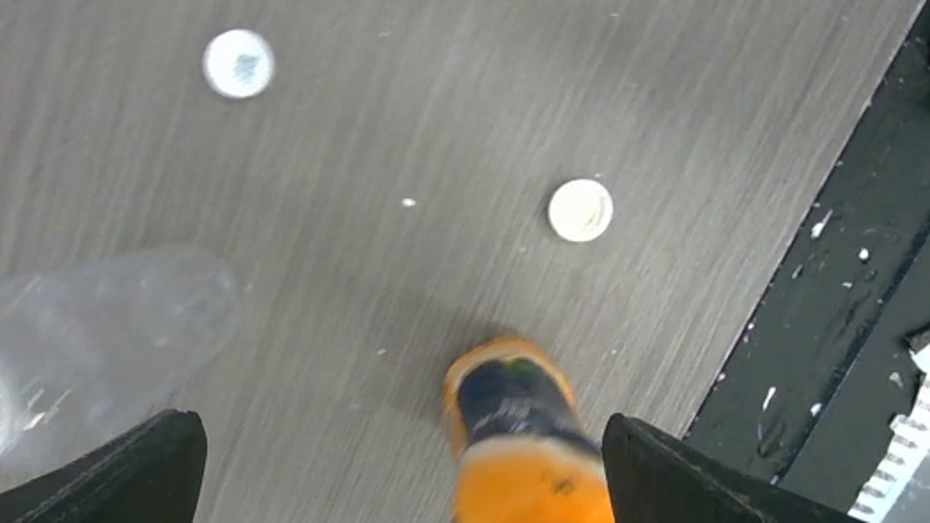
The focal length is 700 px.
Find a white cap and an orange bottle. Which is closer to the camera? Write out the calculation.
White cap: at (238, 62), depth: about 33.5 cm
Orange bottle: at (532, 502), depth: about 20.0 cm
Comparison: 20.0 < 33.5
Closer to the camera: orange bottle
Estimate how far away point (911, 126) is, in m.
0.34
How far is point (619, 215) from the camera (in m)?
0.36
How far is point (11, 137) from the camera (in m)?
0.35
